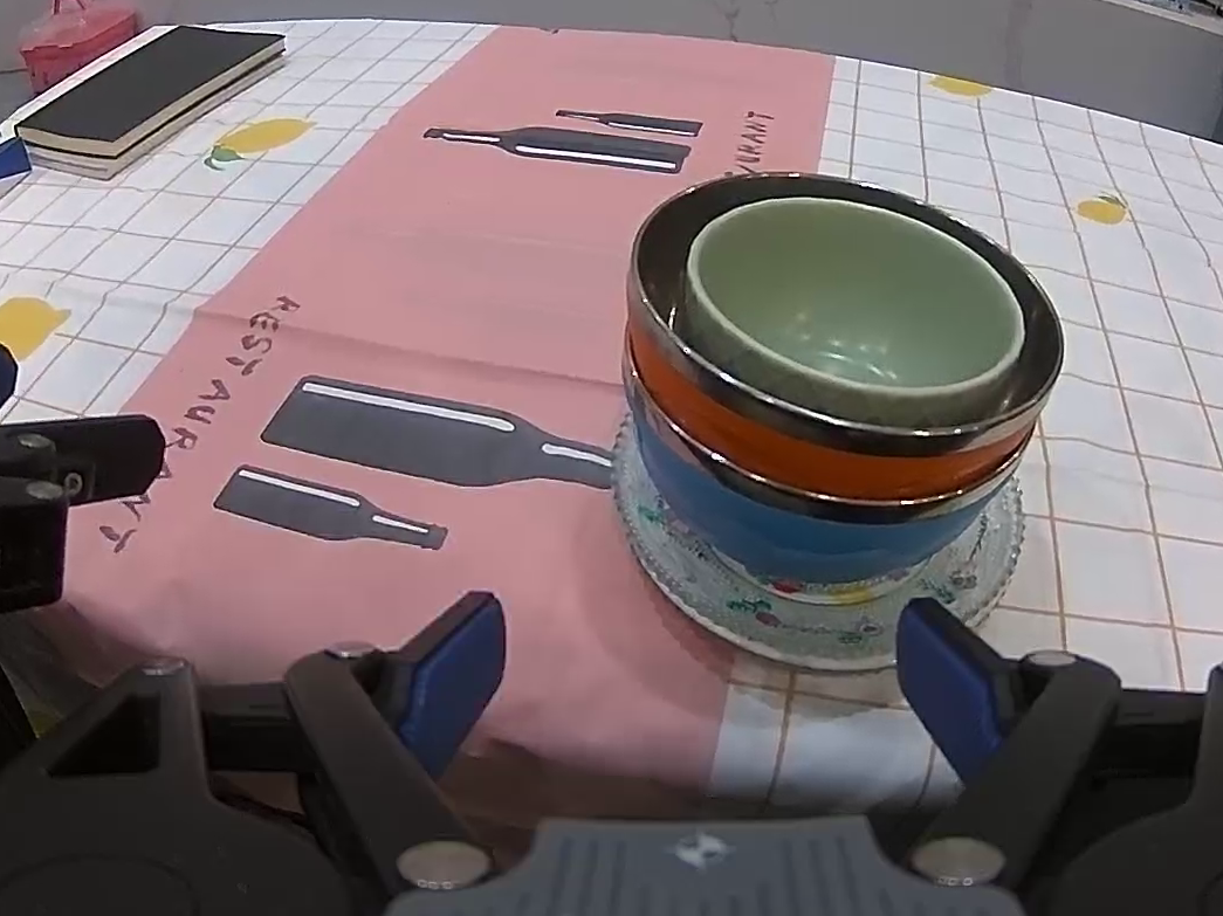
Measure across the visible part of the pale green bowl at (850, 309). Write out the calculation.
Physical size ≈ 9.2 cm
Opposite edges: (687, 256), (1013, 362)
Apparent size = sqrt((1013 - 687)^2 + (362 - 256)^2) = 343 px
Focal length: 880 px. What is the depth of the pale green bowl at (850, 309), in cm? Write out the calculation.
Depth = focal length * physical size / apparent size = 880 * 9.2 / 343 = 23.6 cm
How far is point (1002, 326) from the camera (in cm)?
23.6
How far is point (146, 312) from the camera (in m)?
0.384
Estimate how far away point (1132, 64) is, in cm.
148.0
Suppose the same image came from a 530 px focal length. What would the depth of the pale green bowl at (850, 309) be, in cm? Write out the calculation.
Depth = focal length * physical size / apparent size = 530 * 9.2 / 343 = 14.2 cm
